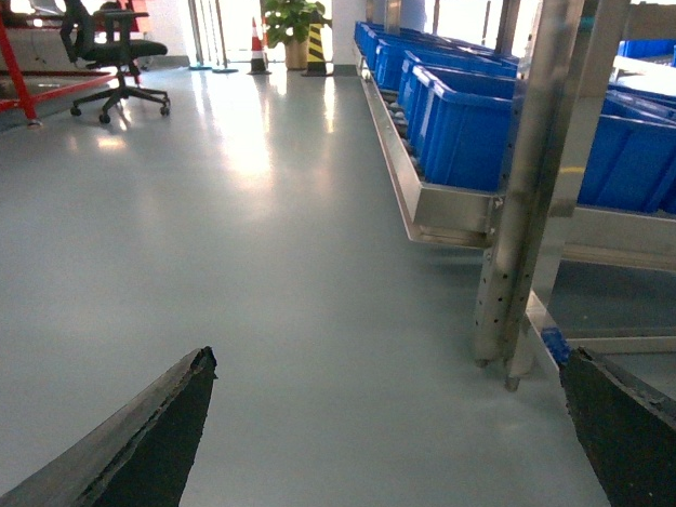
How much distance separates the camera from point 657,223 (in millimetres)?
771

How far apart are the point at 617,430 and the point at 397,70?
1.621m

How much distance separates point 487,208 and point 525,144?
0.139 meters

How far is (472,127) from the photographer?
72.5 cm

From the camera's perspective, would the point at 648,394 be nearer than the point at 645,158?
Yes

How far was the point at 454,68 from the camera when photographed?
1.422 metres

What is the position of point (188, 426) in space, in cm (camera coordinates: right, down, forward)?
(-3.0, 3.5, 8.7)

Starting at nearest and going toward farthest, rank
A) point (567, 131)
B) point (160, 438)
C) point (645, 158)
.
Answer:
point (160, 438)
point (567, 131)
point (645, 158)

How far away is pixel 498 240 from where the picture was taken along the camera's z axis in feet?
2.364

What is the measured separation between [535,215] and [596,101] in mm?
184

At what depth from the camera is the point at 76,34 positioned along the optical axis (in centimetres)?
268.8

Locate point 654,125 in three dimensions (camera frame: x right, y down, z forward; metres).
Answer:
(0.539, -0.218, 0.723)

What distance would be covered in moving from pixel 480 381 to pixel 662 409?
2.724ft

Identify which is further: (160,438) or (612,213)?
(612,213)

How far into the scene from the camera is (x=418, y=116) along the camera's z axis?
0.946m

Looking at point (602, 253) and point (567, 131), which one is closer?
point (567, 131)

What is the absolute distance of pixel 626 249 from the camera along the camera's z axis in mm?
802

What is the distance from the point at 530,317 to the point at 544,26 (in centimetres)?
43.3

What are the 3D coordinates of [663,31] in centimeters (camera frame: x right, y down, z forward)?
(40.5, -27.6, 53.2)

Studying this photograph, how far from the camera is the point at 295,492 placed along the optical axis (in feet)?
2.118

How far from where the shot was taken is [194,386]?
0.088 meters

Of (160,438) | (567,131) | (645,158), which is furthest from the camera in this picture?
(645,158)

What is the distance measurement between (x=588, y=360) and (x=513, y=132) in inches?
25.16
